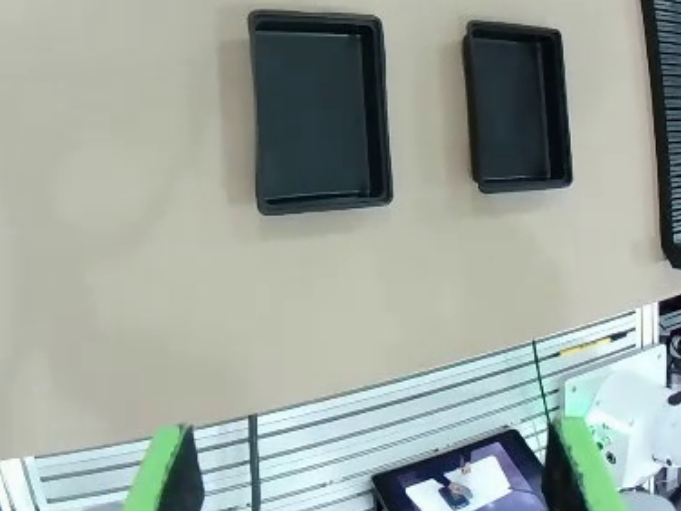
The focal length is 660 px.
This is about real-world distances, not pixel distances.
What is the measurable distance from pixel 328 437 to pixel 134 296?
35.7 cm

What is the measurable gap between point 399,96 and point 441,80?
5.7 centimetres

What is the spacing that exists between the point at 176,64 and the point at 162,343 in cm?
25.9

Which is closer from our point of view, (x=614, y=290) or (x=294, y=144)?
(x=294, y=144)

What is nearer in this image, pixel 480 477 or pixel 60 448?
pixel 60 448

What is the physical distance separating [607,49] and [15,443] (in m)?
0.831

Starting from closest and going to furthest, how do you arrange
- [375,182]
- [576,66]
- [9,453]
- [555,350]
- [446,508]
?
[9,453] < [375,182] < [576,66] < [446,508] < [555,350]

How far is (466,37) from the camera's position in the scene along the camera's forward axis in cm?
66.6

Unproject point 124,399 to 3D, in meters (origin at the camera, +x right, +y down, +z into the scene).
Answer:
(-0.204, 0.136, 0.584)

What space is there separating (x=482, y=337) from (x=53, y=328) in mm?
464

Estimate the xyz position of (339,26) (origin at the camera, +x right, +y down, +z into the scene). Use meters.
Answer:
(-0.002, -0.225, 0.616)

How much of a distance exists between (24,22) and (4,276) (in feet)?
0.744

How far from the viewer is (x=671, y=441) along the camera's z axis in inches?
33.34

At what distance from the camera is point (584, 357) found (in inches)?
38.74

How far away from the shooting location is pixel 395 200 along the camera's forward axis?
2.225 ft

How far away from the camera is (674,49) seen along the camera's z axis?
80.7 centimetres

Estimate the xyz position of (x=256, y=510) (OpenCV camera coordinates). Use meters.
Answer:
(-0.103, 0.305, 0.741)

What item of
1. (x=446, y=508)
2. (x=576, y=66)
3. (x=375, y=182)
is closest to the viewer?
(x=375, y=182)

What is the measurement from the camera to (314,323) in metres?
0.655

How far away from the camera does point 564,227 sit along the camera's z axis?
775 millimetres

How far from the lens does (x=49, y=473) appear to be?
689 millimetres

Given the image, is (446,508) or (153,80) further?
(446,508)

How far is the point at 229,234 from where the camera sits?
0.611 m
